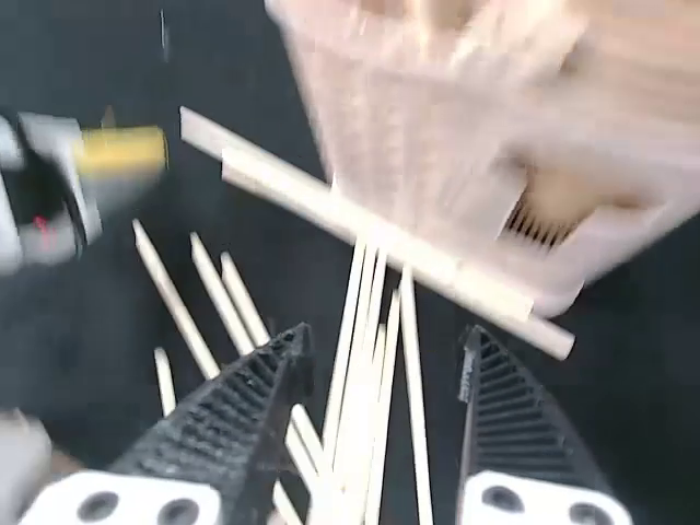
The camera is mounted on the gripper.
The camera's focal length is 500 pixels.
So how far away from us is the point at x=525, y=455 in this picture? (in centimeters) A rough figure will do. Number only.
8
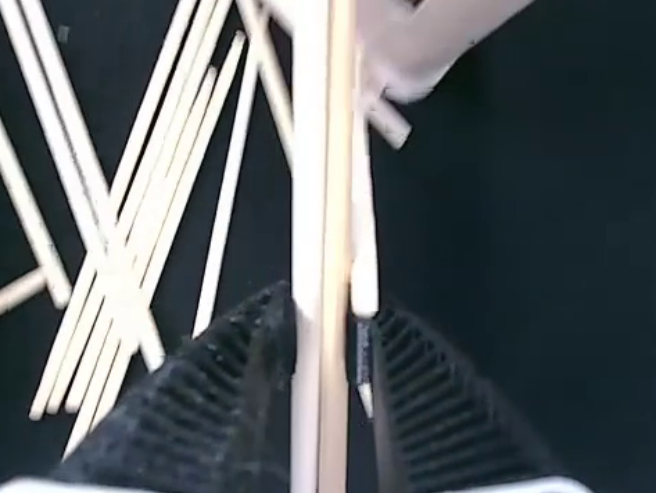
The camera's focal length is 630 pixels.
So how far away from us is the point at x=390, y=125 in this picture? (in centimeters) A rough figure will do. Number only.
27
